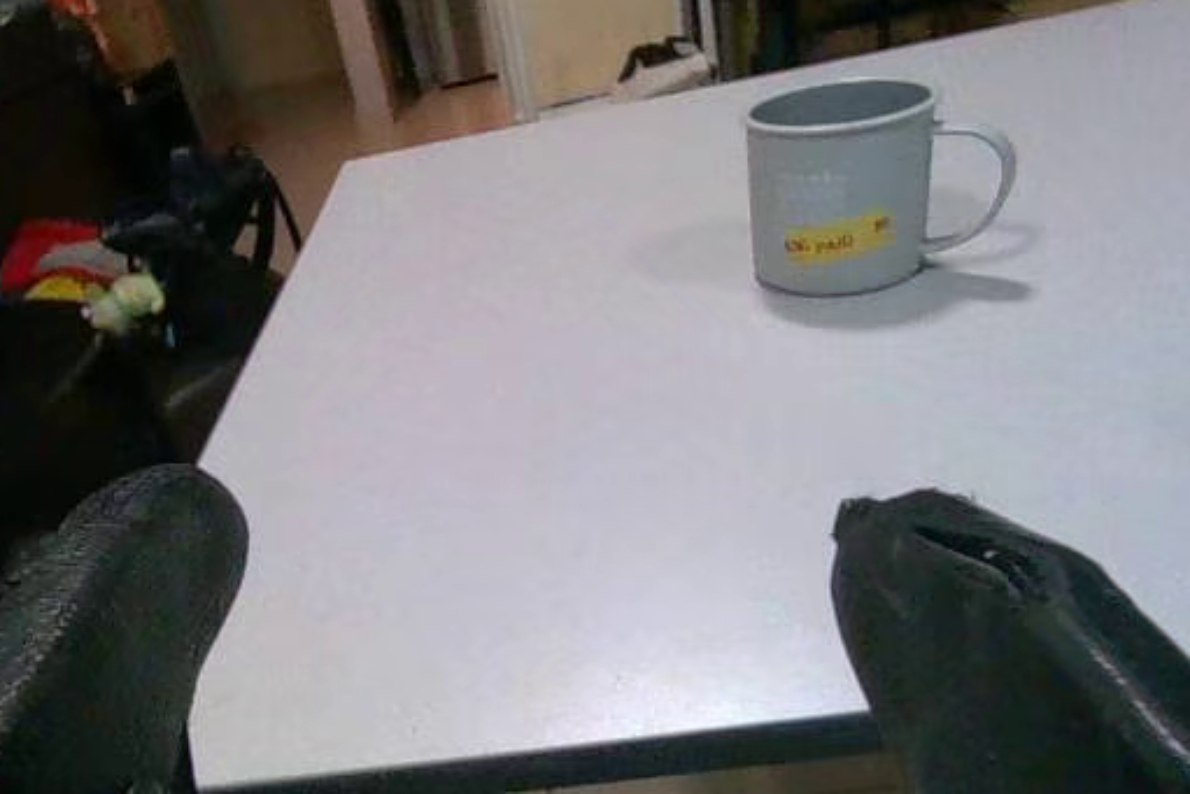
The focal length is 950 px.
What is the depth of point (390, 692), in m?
0.274
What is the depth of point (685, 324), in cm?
43.3
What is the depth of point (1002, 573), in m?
0.074
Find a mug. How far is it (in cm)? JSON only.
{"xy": [846, 185], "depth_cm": 39.4}
